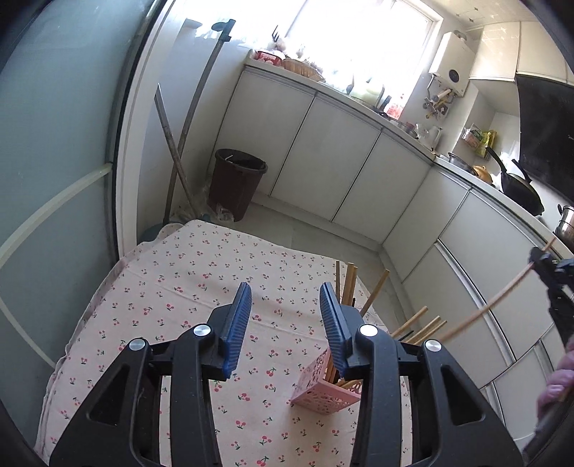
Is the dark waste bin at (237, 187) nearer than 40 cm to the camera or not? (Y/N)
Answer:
N
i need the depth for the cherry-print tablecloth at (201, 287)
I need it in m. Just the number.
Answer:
0.384
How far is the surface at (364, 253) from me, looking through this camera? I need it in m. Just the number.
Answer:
1.388
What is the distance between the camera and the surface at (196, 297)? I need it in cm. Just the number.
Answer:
36.3
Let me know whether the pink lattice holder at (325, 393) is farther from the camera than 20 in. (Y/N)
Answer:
N
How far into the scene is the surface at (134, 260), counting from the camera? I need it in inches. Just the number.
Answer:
14.1
